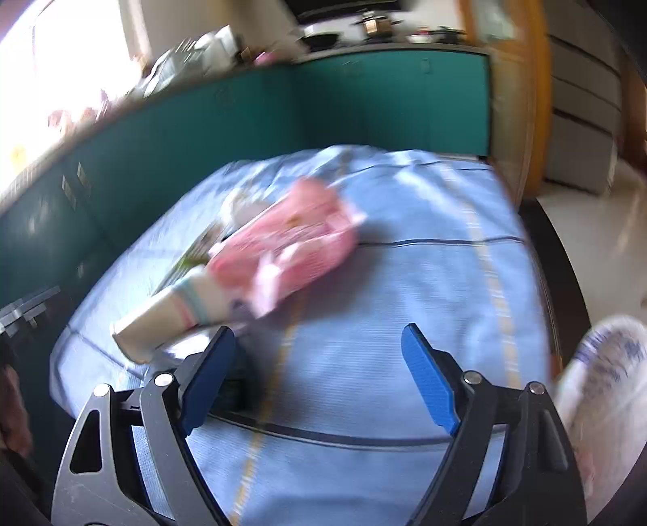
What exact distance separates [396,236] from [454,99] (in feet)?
4.994

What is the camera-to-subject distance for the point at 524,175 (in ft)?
2.654

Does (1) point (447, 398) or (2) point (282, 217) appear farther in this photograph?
(2) point (282, 217)

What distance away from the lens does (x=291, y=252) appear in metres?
0.177

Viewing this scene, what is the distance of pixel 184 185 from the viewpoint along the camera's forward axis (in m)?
0.799

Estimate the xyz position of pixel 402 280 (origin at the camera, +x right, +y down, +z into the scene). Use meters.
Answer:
(0.065, 0.014, 0.189)

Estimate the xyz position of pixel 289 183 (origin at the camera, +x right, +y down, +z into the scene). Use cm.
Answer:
(-4.6, -11.7, 35.8)

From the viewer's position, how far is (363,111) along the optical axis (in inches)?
55.16

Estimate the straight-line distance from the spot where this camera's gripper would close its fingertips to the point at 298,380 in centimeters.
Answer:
4.6

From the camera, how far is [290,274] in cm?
17.3

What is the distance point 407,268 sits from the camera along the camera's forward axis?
0.196 meters

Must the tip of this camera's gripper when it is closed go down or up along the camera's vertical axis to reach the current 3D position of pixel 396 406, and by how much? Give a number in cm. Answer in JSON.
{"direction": "down", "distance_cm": 4.7}

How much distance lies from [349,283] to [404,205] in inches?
4.86

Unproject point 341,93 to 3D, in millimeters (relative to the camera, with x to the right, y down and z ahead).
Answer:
(140, -1102, 1350)

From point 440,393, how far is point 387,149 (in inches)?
68.56

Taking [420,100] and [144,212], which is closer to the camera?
[144,212]

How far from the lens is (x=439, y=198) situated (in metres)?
0.256

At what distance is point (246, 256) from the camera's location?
18.8 centimetres

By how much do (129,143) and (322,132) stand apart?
4.408 ft

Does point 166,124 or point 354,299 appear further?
point 166,124

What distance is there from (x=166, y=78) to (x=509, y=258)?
1263mm

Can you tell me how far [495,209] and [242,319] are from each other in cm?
28.2

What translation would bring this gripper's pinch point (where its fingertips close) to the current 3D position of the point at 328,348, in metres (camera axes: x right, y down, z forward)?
(0.004, 0.021, 0.031)

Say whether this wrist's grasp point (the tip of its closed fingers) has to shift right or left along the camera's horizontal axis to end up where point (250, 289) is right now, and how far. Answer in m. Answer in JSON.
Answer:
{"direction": "left", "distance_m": 0.055}

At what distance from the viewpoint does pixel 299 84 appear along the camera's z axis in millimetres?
1376

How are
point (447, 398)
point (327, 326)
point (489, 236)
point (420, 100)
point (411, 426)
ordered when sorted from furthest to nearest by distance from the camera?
point (420, 100)
point (489, 236)
point (327, 326)
point (411, 426)
point (447, 398)

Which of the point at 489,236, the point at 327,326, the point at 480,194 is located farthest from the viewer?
the point at 480,194
